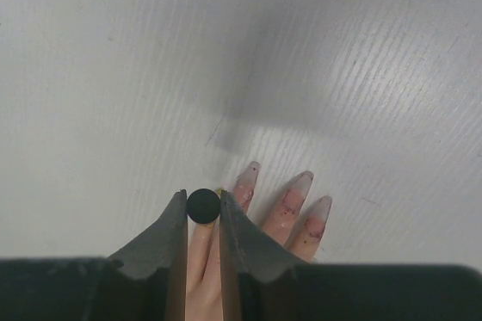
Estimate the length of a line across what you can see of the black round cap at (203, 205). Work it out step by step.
Physical size ≈ 1.5 cm
Endpoints: (203, 188), (203, 225)
Apparent size = 225 − 188 = 37 px
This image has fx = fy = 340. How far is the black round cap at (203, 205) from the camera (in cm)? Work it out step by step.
Depth = focal length × physical size / apparent size = 340 × 1.5 / 37 = 13.8 cm
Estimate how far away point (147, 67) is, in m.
0.187
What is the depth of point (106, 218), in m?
0.245
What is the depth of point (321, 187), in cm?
19.0
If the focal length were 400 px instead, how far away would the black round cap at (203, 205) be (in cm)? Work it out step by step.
Depth = focal length × physical size / apparent size = 400 × 1.5 / 37 = 16.2 cm
